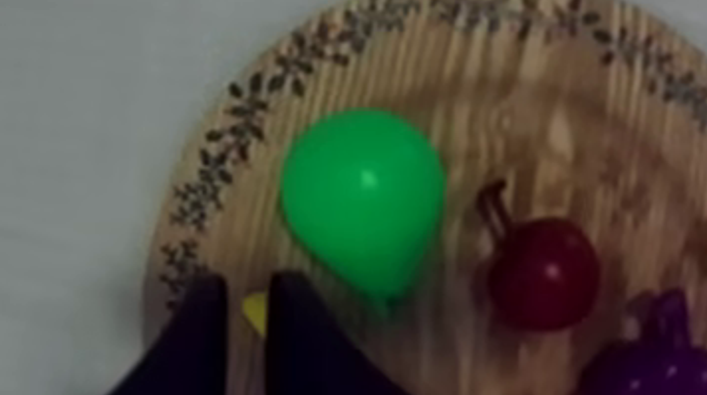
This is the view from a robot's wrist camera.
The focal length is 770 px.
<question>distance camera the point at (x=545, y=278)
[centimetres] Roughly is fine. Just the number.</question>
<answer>32</answer>
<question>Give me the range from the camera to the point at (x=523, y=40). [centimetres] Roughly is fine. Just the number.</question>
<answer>36</answer>
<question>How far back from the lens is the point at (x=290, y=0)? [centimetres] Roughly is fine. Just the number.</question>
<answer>38</answer>
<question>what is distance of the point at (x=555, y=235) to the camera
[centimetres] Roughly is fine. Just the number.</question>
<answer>32</answer>
